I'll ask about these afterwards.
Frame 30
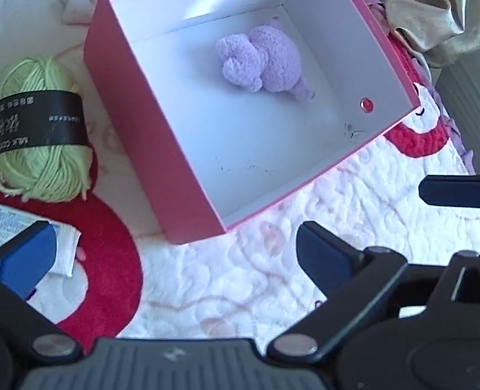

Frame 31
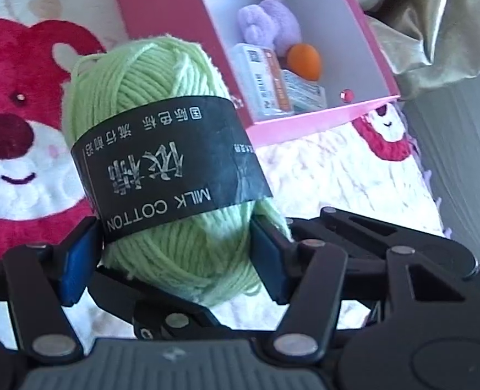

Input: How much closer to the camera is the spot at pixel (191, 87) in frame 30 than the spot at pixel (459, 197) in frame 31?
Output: 59.9 centimeters
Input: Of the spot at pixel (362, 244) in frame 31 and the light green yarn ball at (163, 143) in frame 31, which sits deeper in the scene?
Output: the spot at pixel (362, 244) in frame 31
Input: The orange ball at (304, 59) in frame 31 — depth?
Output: approx. 47.8 centimeters
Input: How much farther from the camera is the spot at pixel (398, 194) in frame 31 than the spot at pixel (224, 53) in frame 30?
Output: 20.1 centimeters
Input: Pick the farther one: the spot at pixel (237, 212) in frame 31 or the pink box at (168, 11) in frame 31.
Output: the pink box at (168, 11) in frame 31
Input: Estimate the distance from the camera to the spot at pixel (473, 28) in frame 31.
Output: approx. 69.0 centimeters
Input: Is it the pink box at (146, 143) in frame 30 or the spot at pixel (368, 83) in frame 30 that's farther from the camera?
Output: the spot at pixel (368, 83) in frame 30
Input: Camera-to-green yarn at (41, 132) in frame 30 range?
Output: approx. 26.5 centimeters
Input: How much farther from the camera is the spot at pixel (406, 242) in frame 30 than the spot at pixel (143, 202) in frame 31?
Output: 36.8 centimeters
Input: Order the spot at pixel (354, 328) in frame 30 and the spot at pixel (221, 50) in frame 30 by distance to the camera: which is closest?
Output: the spot at pixel (354, 328) in frame 30
